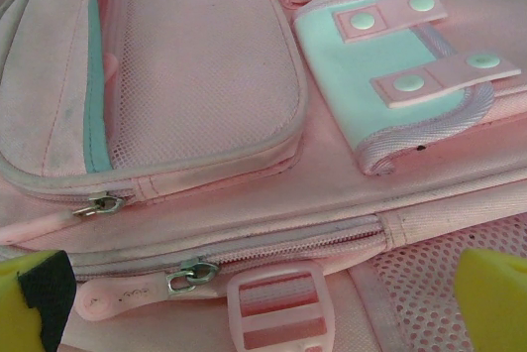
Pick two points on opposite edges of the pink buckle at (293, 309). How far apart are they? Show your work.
True size ≈ 3.3 cm
Edge pixels: (229, 314), (332, 307)
Apparent size = √((332 − 229)² + (314 − 307)²) = 103 px
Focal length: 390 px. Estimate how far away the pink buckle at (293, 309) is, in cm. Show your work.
Depth = focal length × true size / apparent size = 390 × 3.3 / 103 = 12.5 cm
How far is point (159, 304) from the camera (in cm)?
13.8
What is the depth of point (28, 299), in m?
0.078
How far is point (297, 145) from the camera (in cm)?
16.9
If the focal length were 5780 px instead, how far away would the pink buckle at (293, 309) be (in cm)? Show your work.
Depth = focal length × true size / apparent size = 5780 × 3.3 / 103 = 185.2 cm
